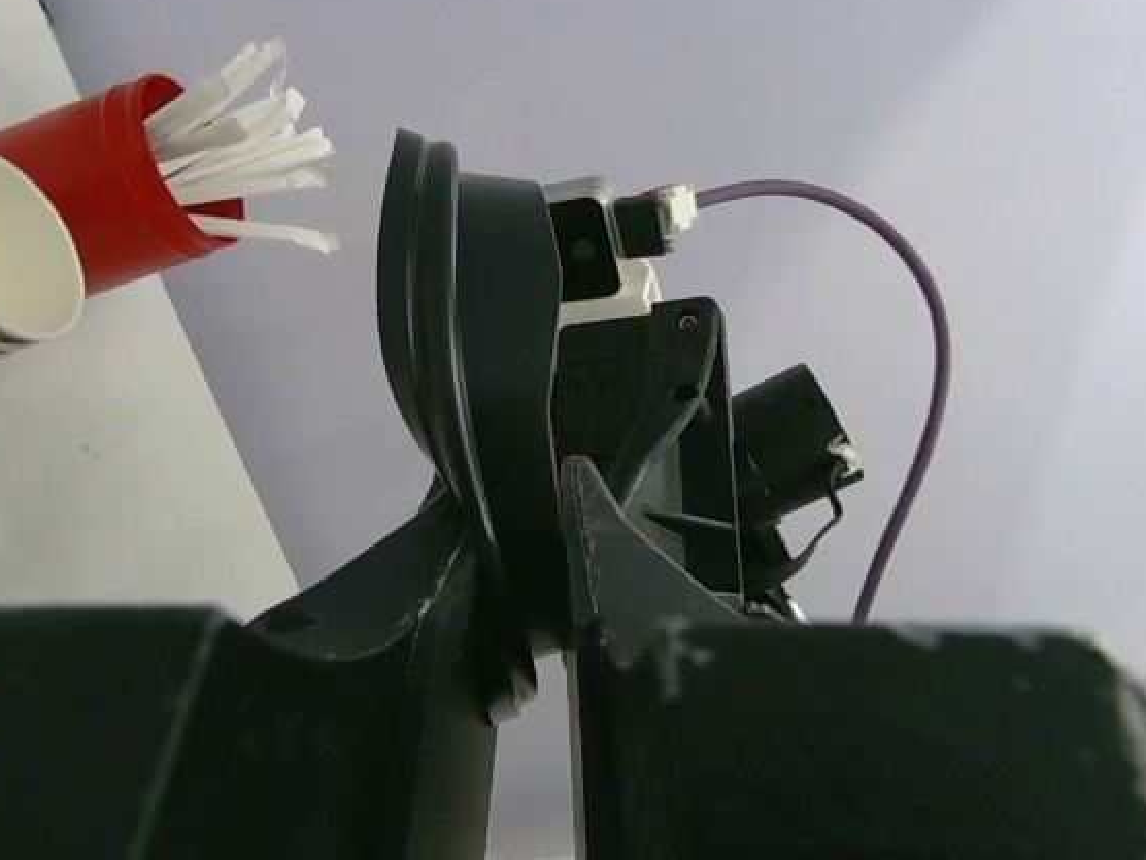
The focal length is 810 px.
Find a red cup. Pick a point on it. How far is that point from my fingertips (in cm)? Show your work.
Where the fingertips would meet: pixel (535, 467), depth ≈ 14.9 cm
Red cup: pixel (83, 149), depth ≈ 43.1 cm
Forward = object depth - fingertip depth = 43.1 - 14.9 = 28.2 cm
Right of the fingertips ≈ -25.2 cm
Down from the fingertips ≈ -13.8 cm
Distance = √(forward² + right² + down²) = √(28.2² + (-25.2)² + (-13.8)²) = 40.3 cm
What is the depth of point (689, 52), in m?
0.703
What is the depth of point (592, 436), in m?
0.278
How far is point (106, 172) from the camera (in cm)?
43.1
